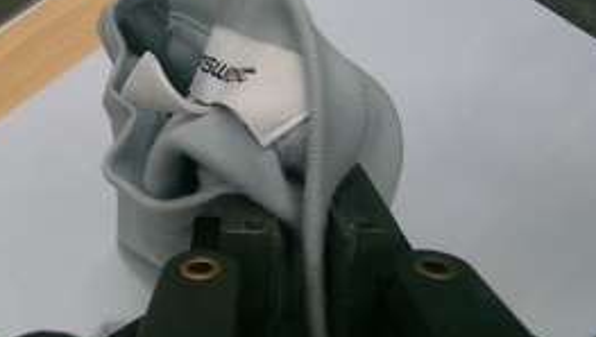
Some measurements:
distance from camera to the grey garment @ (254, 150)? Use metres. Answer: 0.091
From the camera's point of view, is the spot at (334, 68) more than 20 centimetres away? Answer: no
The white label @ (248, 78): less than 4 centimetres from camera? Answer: no
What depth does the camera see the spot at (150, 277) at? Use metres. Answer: 0.319
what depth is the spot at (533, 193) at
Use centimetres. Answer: 36.6
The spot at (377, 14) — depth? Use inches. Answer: 16.8
